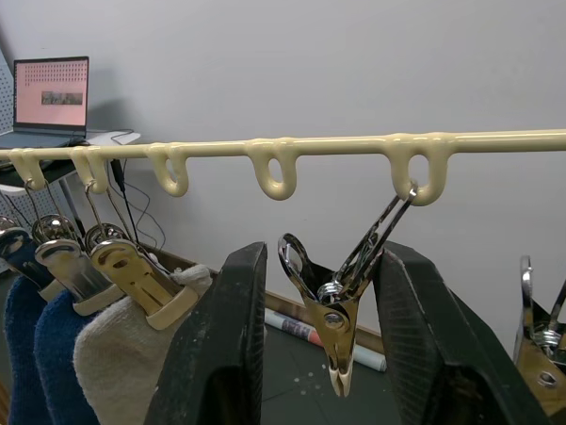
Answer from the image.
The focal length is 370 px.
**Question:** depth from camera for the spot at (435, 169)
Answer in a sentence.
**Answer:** Relative to the camera, the spot at (435, 169) sits at a depth of 0.092 meters.

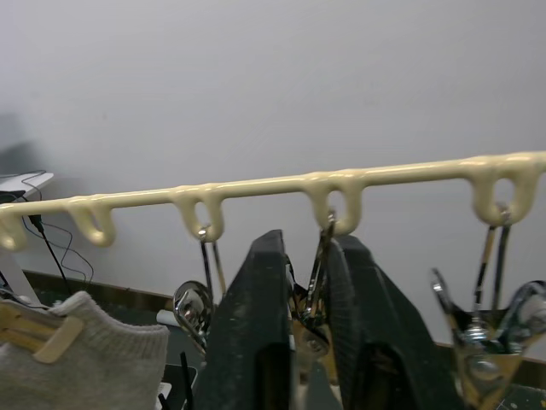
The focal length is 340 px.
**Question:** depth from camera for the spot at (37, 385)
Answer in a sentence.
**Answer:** Relative to the camera, the spot at (37, 385) sits at a depth of 0.162 meters.

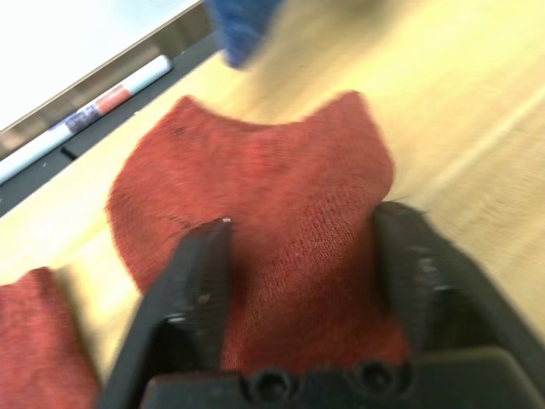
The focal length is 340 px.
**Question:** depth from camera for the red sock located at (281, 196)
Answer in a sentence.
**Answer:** Relative to the camera, the red sock located at (281, 196) sits at a depth of 0.101 meters.

